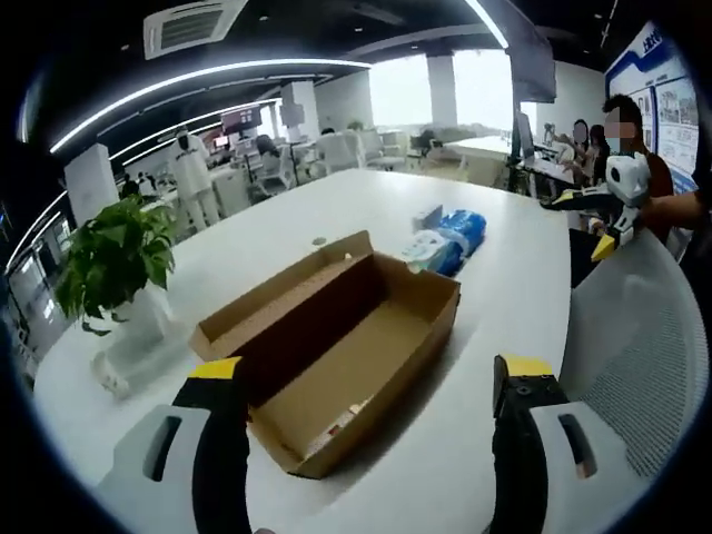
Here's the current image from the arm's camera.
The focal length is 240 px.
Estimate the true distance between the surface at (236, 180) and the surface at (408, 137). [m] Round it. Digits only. 3.64
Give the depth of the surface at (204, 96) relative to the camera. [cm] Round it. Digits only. 354
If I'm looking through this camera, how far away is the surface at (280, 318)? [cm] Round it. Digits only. 27
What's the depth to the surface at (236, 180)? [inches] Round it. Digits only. 106
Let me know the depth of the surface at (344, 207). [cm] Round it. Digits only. 80
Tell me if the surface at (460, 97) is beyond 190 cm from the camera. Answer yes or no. yes
